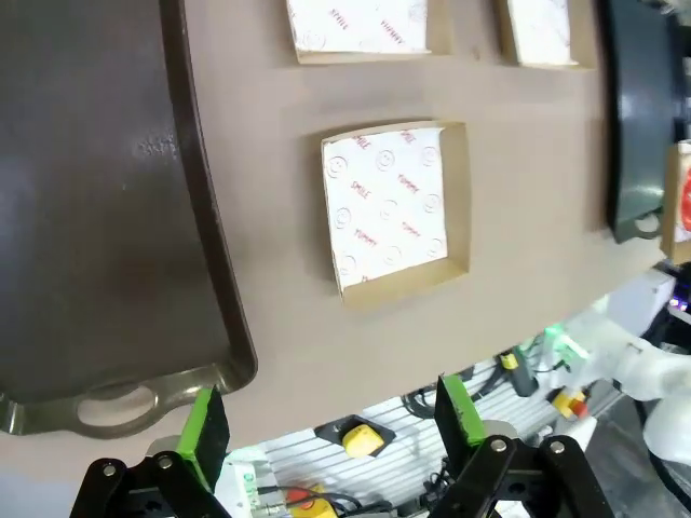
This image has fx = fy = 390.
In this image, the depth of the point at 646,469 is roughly 244.8 centimeters.
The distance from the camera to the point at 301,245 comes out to 32.1 centimeters.
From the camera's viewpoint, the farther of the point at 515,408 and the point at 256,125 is the point at 515,408.
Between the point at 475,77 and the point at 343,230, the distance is 19.1 centimeters.
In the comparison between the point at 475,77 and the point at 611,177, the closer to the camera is the point at 475,77.
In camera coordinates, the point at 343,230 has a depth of 32.7 centimeters.
